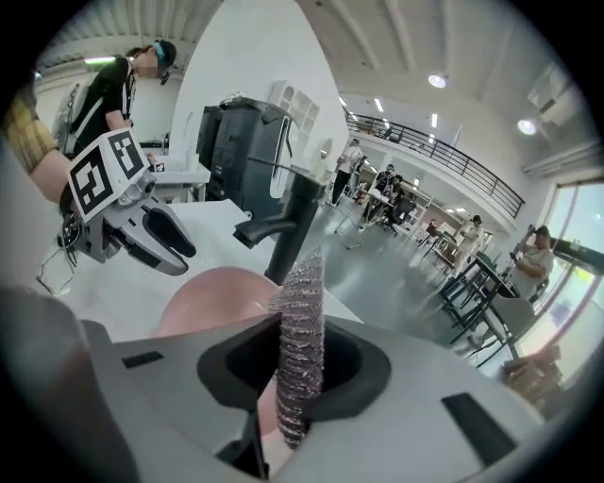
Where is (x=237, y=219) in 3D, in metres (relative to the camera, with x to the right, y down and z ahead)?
(-0.173, -0.068, 0.374)

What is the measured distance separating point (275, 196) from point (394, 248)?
2.356m

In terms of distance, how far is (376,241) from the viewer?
2.317 m

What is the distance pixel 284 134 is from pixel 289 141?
12.8 cm

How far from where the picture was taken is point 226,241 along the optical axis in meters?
0.302

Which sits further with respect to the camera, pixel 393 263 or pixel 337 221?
pixel 337 221

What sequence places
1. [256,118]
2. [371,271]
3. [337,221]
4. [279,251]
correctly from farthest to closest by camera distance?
[337,221] → [371,271] → [256,118] → [279,251]

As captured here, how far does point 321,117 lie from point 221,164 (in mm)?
2494

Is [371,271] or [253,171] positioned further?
[371,271]

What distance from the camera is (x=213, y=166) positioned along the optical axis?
3.513 feet

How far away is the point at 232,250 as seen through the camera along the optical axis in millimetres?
288

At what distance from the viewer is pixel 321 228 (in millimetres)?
1903

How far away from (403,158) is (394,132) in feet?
3.831

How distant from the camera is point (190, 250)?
0.190 m

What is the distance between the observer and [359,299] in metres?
1.025

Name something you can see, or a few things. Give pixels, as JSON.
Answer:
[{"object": "silver mesh scrubber", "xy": [303, 293]}]

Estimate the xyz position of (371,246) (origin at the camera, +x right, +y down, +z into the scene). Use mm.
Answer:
(1084, 45, 2007)

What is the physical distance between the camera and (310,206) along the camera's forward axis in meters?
0.179
